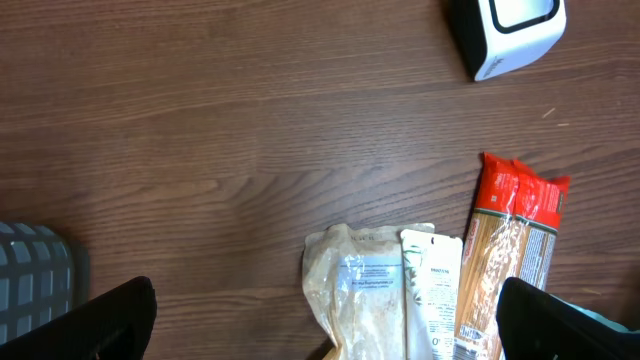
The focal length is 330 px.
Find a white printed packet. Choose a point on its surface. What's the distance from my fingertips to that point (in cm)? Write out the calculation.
Where the fingertips would meet: at (318, 296), depth ≈ 9.5 cm
White printed packet: at (432, 251), depth ≈ 33.6 cm
Forward = object depth − fingertip depth = 33.6 − 9.5 = 24.1 cm
Right of the fingertips ≈ 11.6 cm
Down from the fingertips ≈ 3.9 cm
Straight-line distance = √(forward² + right² + down²) = √(24.1² + 11.6² + 3.9²) = 27.0 cm
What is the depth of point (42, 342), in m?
0.06
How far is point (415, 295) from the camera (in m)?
0.32
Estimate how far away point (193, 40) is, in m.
0.39
